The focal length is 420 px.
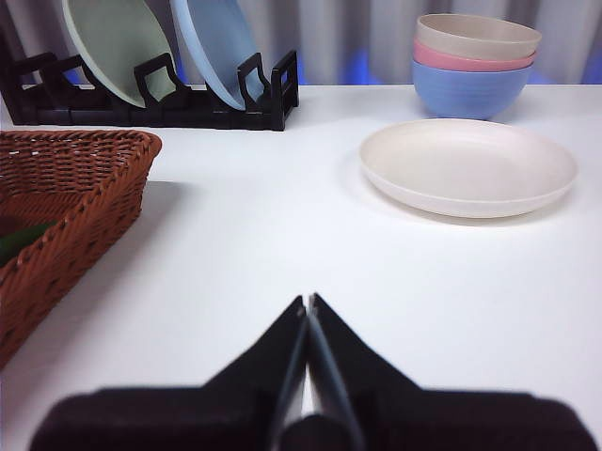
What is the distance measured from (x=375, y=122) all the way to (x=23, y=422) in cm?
50.2

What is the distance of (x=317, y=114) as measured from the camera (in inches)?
24.75

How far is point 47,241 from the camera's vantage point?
24.4cm

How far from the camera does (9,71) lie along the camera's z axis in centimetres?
59.7

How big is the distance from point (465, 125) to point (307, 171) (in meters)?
0.191

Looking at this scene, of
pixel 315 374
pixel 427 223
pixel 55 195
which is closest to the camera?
pixel 315 374

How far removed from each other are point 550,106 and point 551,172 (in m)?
0.269

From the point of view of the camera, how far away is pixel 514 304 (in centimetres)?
27.9

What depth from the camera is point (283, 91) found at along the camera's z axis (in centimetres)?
58.2

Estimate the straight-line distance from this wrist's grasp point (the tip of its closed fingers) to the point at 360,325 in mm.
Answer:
154

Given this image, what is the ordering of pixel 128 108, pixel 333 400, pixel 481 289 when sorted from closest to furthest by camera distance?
pixel 333 400
pixel 481 289
pixel 128 108

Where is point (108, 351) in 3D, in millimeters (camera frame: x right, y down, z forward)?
(-122, 78, 259)

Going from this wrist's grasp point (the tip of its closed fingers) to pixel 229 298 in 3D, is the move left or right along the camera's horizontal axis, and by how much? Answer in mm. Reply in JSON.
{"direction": "left", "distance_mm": 56}

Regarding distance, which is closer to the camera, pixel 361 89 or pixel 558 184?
pixel 558 184

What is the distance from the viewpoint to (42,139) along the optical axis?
1.285ft

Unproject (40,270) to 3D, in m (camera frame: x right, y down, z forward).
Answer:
(-0.150, 0.026, 0.239)

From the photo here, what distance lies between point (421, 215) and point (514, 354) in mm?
155

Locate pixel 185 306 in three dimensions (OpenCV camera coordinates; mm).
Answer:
(-84, 56, 290)

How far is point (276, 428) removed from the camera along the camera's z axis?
78mm

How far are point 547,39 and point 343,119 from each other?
1.187ft

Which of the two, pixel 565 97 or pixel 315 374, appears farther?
pixel 565 97

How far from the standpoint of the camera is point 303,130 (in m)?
0.576

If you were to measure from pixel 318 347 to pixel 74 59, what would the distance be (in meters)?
0.710

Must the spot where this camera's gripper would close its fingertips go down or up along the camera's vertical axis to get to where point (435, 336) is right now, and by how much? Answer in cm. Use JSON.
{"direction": "down", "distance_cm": 3.9}

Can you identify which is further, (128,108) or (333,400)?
(128,108)

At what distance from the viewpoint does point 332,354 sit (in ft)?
0.301

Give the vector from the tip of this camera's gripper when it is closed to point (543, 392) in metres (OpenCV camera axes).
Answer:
(0.123, 0.060, 0.103)
